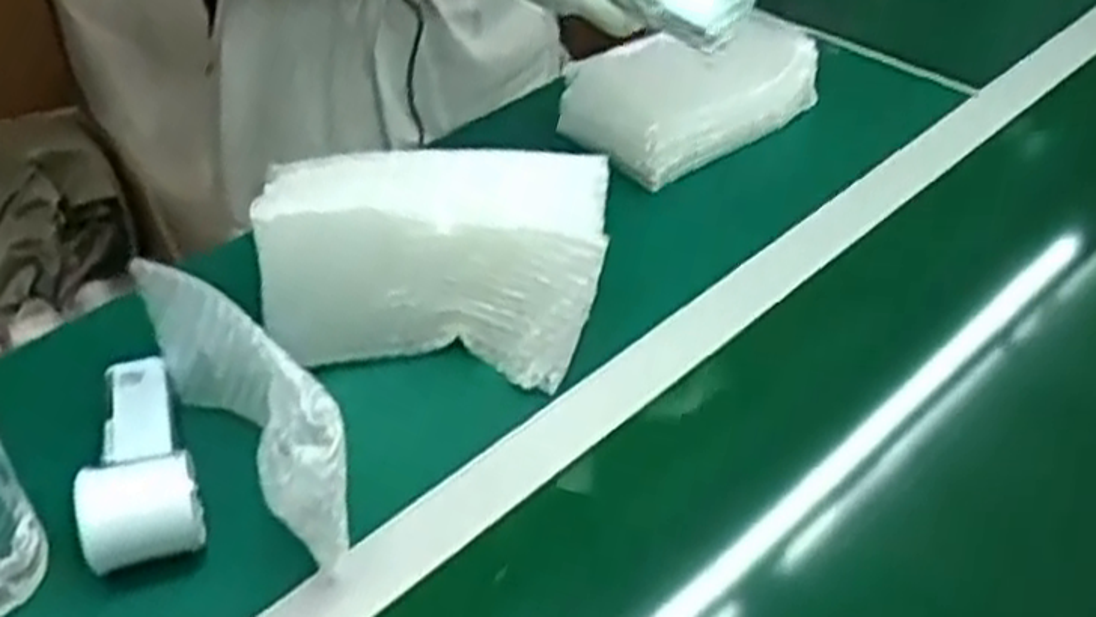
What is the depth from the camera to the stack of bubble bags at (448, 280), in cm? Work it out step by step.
Edge pixels: (255, 243), (608, 243)
Physical size across the view: about 22.5 cm
Apparent size = 608 - 255 = 353 px
Focal length: about 1110 px
Distance = focal length * physical size / apparent size = 1110 * 22.5 / 353 = 70.8 cm
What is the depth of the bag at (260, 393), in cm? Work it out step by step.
Edge pixels: (129, 266), (349, 538)
Physical size across the view: about 19.6 cm
Apparent size = sqrt((349 - 129)^2 + (538 - 266)^2) = 350 px
Distance = focal length * physical size / apparent size = 1110 * 19.6 / 350 = 62.2 cm
